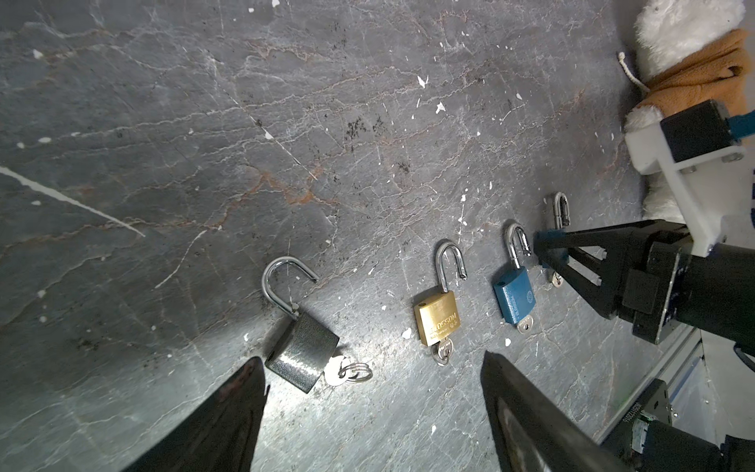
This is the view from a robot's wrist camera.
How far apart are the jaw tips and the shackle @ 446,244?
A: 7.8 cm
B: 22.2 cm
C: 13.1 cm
C
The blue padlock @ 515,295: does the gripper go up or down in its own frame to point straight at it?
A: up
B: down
B
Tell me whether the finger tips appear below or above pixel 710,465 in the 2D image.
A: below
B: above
B
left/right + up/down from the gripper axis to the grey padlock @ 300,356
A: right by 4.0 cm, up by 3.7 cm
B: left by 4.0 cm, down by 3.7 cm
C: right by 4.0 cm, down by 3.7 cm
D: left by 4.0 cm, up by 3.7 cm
B
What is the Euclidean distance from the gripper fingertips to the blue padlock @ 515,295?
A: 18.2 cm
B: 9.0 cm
A
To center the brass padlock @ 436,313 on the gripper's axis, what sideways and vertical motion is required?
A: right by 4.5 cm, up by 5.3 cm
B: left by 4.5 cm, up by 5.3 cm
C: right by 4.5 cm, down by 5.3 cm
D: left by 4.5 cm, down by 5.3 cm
C
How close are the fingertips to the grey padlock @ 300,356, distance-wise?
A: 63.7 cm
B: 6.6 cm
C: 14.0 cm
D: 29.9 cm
B
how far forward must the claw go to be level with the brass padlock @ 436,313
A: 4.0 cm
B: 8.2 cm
B
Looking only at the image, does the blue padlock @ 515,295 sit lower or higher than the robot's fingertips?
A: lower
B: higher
B
